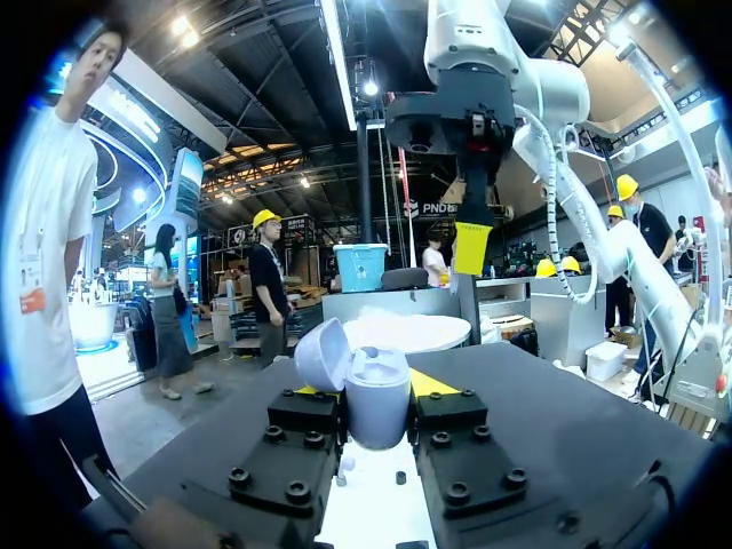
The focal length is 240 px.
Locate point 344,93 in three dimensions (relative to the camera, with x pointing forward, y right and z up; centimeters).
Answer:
(225.3, -38.9, 225.9)

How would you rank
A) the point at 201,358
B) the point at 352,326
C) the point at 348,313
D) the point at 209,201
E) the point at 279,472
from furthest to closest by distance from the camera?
the point at 209,201 → the point at 201,358 → the point at 348,313 → the point at 352,326 → the point at 279,472

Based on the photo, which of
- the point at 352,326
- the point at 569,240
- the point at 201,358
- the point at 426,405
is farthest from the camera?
the point at 569,240

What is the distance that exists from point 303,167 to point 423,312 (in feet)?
16.458

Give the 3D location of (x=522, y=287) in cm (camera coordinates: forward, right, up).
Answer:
(242.2, 167.3, -8.9)

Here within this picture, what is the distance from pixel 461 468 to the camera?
1.97 inches

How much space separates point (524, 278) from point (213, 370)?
3634mm

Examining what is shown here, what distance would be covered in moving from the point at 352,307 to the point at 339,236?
4.778 m

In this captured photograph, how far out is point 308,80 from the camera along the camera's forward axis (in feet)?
8.557

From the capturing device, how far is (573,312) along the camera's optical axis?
1.437 meters

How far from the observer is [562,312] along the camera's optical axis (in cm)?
153.9

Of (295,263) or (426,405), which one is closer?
(426,405)

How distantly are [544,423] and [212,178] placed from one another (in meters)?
6.961

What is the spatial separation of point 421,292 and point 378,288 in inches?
11.62

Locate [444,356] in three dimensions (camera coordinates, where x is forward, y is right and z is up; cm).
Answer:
(58.4, 17.4, -19.7)

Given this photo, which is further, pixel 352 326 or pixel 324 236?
pixel 324 236

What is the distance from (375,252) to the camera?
158.6cm

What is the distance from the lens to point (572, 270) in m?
1.540

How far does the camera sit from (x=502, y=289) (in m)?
2.697

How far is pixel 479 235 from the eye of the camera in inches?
5.78

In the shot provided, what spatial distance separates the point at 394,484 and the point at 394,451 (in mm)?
57

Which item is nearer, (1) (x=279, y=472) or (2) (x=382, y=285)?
(1) (x=279, y=472)

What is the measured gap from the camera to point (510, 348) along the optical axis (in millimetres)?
563
